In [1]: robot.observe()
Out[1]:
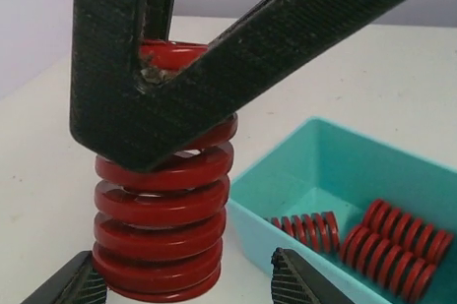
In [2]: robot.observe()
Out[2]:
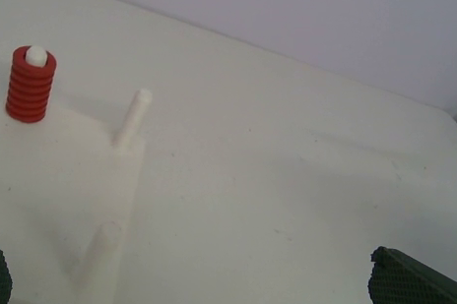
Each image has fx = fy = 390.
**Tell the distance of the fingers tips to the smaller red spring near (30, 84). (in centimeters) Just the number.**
21.7

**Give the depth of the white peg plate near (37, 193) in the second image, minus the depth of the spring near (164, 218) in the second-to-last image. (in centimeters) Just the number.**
18.7

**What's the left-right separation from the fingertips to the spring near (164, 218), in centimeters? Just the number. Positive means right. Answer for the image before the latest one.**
-0.4

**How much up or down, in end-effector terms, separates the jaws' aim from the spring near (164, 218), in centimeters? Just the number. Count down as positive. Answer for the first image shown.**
-2.5

